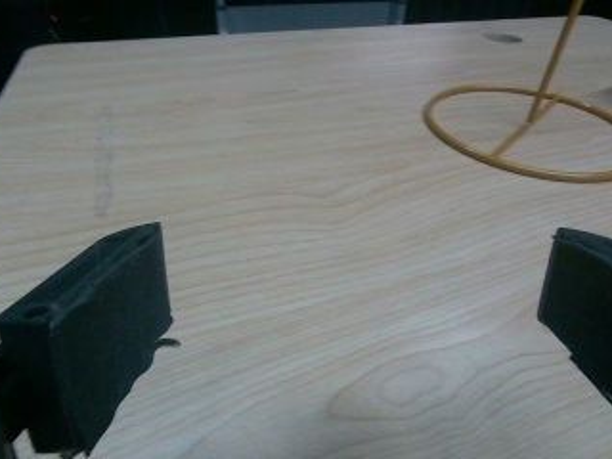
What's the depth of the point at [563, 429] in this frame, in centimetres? I'd estimate 13.6 centimetres.
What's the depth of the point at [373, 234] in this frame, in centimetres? I'd estimate 21.5 centimetres.
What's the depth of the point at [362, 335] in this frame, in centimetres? I'd estimate 16.5 centimetres.
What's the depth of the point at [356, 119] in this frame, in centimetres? I'd estimate 32.4 centimetres.
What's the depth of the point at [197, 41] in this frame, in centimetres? I'd estimate 49.0 centimetres.
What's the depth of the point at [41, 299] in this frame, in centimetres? I'd estimate 6.2 centimetres.
